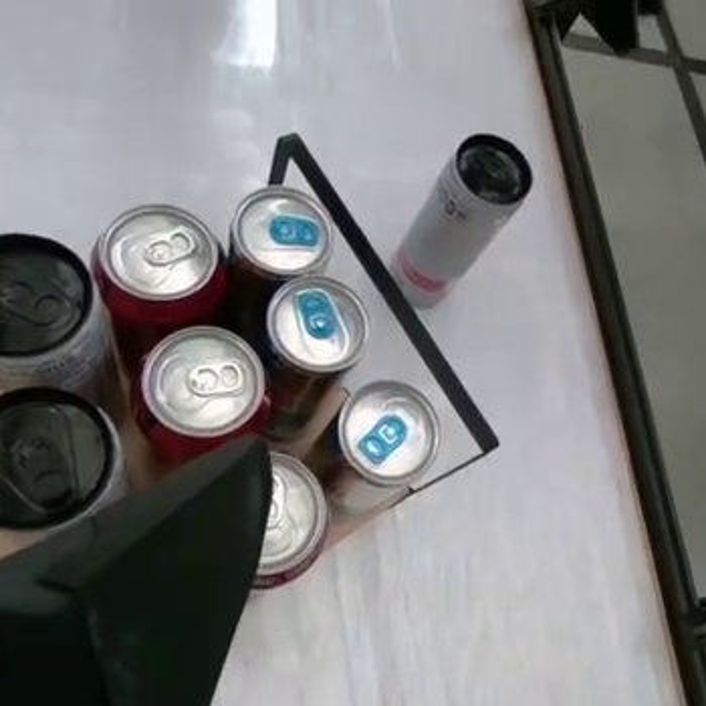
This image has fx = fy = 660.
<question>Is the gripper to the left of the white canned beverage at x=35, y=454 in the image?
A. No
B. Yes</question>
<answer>A.</answer>
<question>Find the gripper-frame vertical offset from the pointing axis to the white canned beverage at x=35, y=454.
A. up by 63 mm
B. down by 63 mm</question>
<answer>B.</answer>
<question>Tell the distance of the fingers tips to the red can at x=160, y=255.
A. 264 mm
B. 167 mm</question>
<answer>A.</answer>
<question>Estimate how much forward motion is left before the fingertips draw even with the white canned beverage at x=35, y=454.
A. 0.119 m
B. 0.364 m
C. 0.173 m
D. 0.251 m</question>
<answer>A.</answer>
